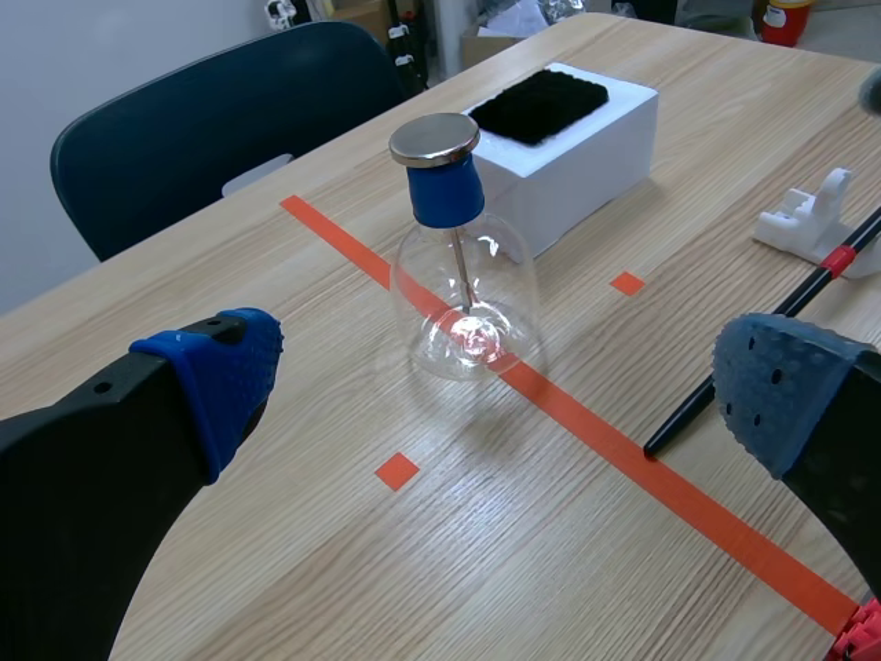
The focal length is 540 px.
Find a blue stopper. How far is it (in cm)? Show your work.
Location: (448, 192)
Edge pixels: (411, 202), (480, 187)
Apparent size = √((480 - 411)² + (202 - 187)²) = 71 px
True size ≈ 3.7 cm
Depth = focal length × true size / apparent size = 540 × 3.7 / 71 = 28.1 cm
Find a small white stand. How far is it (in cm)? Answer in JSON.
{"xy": [805, 227], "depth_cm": 37.9}
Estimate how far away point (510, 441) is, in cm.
32.6
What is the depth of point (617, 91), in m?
0.434
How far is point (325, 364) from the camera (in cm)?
38.9
